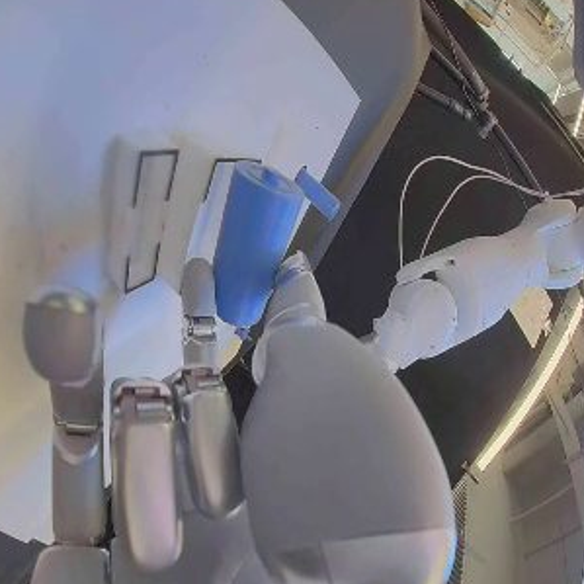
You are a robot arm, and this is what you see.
closer to viewer the spot at pixel (315, 219) vs the spot at pixel (245, 129) = spot at pixel (245, 129)
the spot at pixel (426, 370)/the spot at pixel (333, 292) farther from lens = spot at pixel (426, 370)
lens-to-spot at pixel (34, 208) distance (inches) = 2
the spot at pixel (172, 274) depth value (inches) = 5
range to the spot at pixel (465, 221) (inches) = 25
